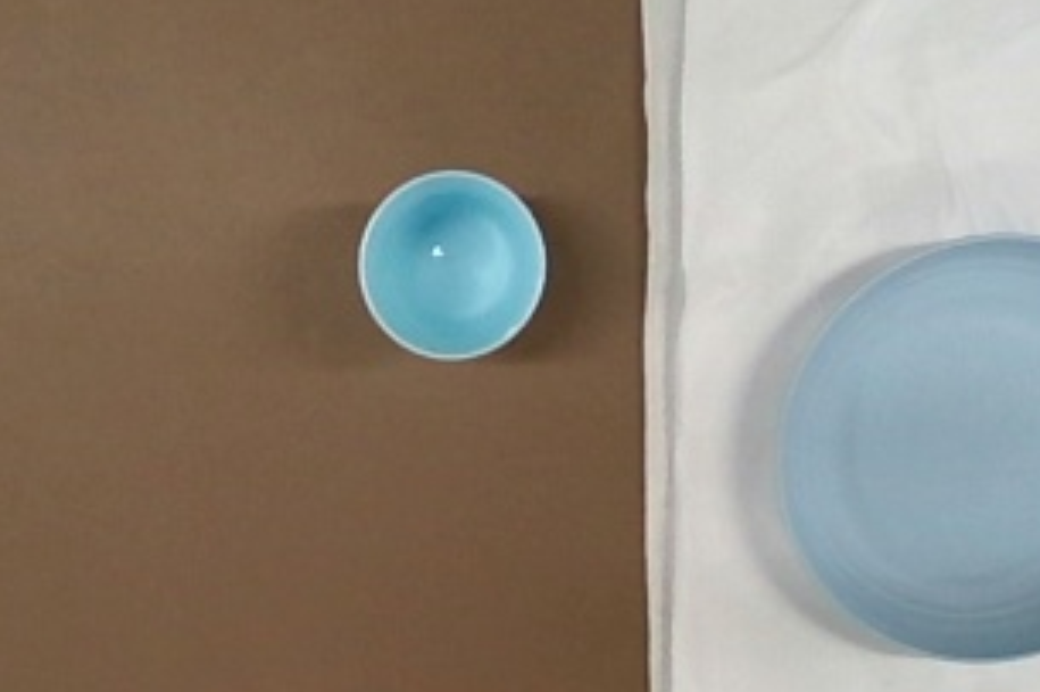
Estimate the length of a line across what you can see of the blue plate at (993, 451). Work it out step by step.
Real size ~ 19.6 cm
Edges: (995, 236), (995, 656)
Apparent size = 656 - 236 = 420 px
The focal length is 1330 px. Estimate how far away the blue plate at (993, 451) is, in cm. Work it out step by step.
Distance from the camera = focal length * real size / apparent size = 1330 * 19.6 / 420 = 62.1 cm
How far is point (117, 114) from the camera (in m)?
0.614
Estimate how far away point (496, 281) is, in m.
0.610
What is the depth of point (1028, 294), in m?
0.608
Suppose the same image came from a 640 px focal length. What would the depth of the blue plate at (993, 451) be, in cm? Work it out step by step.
Distance from the camera = focal length * real size / apparent size = 640 * 19.6 / 420 = 29.9 cm
